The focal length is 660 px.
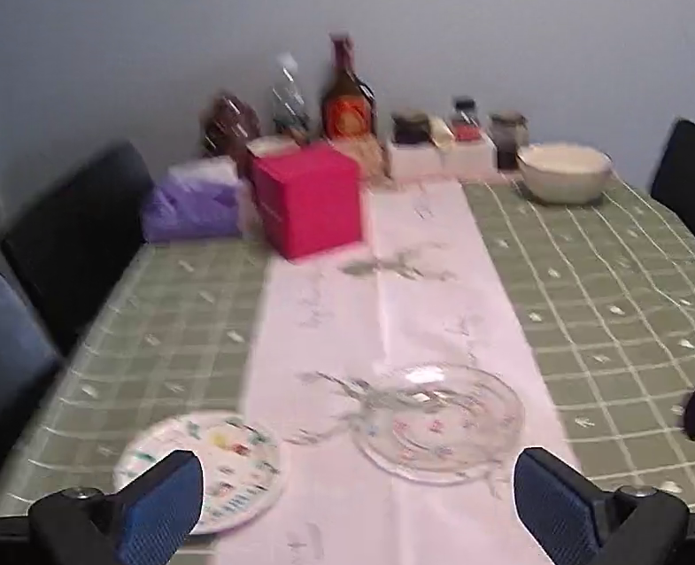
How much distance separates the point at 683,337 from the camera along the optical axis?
658 mm

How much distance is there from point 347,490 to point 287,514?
54 mm

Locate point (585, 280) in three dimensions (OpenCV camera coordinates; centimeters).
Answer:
(29.8, -0.4, 79.1)

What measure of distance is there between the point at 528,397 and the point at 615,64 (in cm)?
81.2

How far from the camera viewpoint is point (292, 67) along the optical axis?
1.116 metres

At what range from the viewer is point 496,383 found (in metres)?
0.622

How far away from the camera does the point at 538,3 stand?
108.7 centimetres

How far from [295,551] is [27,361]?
0.407 meters

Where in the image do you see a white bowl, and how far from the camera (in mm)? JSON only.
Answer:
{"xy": [564, 173], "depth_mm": 939}

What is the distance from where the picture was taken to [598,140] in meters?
1.193

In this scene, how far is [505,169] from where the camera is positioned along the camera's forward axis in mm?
1149

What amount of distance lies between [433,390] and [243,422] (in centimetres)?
18.2

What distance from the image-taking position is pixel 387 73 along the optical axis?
1.151 meters

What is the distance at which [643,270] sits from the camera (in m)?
0.792

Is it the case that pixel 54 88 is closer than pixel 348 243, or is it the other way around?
pixel 348 243

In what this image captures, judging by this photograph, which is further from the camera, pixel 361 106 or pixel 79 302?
pixel 361 106

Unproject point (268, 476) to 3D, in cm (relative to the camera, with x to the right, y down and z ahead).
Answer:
(-6.6, 16.0, 52.9)

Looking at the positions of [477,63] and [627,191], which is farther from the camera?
[477,63]

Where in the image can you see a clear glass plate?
[437,421]
